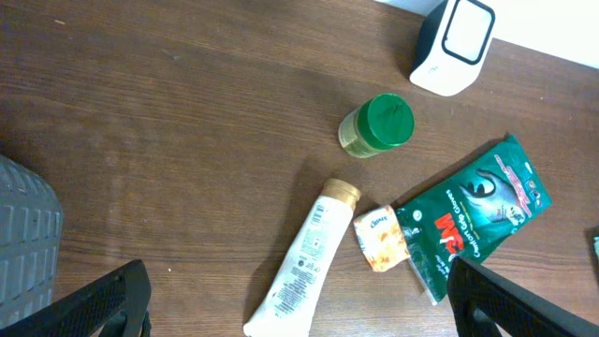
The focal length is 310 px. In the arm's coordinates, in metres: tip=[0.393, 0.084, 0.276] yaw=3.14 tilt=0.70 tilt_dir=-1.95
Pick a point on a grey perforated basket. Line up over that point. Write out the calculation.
Grey perforated basket: at (30, 205)
Spot straight below the gripper: (228, 240)
Error right in the image ≈ -0.153 m
Error up in the image ≈ 0.030 m
Image right, in the arm's axes = (cos(yaw), sin(yaw)) = (cos(3.14), sin(3.14)) = (-1.000, 0.002)
Image up, in the arm's axes = (-sin(yaw), cos(yaw)) = (-0.002, -1.000)
Move = error right * image right + error up * image up = -0.153 * (-1.000, 0.002) + 0.030 * (-0.002, -1.000) = (0.153, -0.030) m
Goal = tip + move = (0.393, 0.084) + (0.153, -0.030) = (0.546, 0.054) m
Length of the move = sqrt(0.153^2 + (-0.030)^2) = 0.156 m
Lined up before the move (within 0.02 m)? 0.156 >= 0.02, so no
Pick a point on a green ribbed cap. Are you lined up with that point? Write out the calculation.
Green ribbed cap: at (386, 117)
Spot straight below the gripper: (228, 240)
Error right in the image ≈ 0.169 m
Error up in the image ≈ 0.144 m
Image right, in the arm's axes = (cos(yaw), sin(yaw)) = (cos(3.14), sin(3.14)) = (-1.000, 0.002)
Image up, in the arm's axes = (-sin(yaw), cos(yaw)) = (-0.002, -1.000)
Move = error right * image right + error up * image up = 0.169 * (-1.000, 0.002) + 0.144 * (-0.002, -1.000) = (-0.169, -0.144) m
Goal = tip + move = (0.393, 0.084) + (-0.169, -0.144) = (0.224, -0.060) m
Length of the move = sqrt((-0.169)^2 + (-0.144)^2) = 0.222 m
Lined up (within 0.02 m)? 0.222 >= 0.02, so no
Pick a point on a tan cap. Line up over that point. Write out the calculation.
Tan cap: at (338, 190)
Spot straight below the gripper: (228, 240)
Error right in the image ≈ 0.125 m
Error up in the image ≈ 0.060 m
Image right, in the arm's axes = (cos(yaw), sin(yaw)) = (cos(3.14), sin(3.14)) = (-1.000, 0.002)
Image up, in the arm's axes = (-sin(yaw), cos(yaw)) = (-0.002, -1.000)
Move = error right * image right + error up * image up = 0.125 * (-1.000, 0.002) + 0.060 * (-0.002, -1.000) = (-0.125, -0.060) m
Goal = tip + move = (0.393, 0.084) + (-0.125, -0.060) = (0.268, 0.024) m
Length of the move = sqrt((-0.125)^2 + (-0.060)^2) = 0.139 m
Lined up before the move (within 0.02 m)? 0.139 >= 0.02, so no
